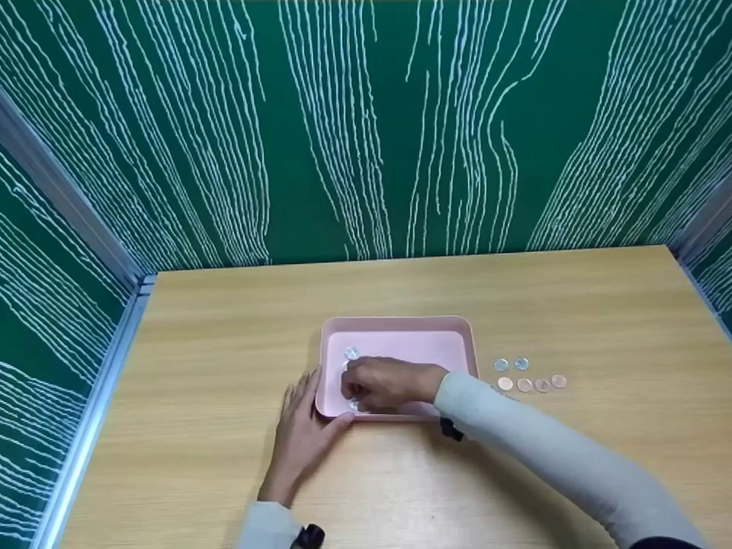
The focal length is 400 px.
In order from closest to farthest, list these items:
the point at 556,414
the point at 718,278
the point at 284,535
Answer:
the point at 284,535, the point at 556,414, the point at 718,278

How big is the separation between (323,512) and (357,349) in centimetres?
26.4

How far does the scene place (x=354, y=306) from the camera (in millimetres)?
794

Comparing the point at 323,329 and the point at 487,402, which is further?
the point at 323,329

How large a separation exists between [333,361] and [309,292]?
0.546 ft

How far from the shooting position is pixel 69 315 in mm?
722

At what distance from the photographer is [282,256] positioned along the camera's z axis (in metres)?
0.885

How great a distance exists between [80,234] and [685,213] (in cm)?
118.6

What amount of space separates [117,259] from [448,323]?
0.702m

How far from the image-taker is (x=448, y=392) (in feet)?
1.782

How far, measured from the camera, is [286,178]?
0.711m

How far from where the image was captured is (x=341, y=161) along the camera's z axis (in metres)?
0.687

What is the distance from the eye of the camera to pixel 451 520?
57.3 cm

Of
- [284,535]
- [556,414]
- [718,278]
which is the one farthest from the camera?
[718,278]

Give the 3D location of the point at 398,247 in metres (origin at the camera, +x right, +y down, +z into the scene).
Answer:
(0.070, -0.059, 0.872)

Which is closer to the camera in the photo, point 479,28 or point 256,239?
point 479,28

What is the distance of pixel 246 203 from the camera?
758 mm

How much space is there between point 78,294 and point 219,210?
1.018ft

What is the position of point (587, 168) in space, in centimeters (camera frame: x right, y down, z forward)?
(38.8, -18.5, 72.0)

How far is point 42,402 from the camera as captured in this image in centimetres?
65.3

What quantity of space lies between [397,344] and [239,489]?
348 millimetres

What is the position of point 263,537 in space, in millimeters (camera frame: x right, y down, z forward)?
(-134, 342, 517)

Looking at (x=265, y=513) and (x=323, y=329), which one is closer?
(x=265, y=513)
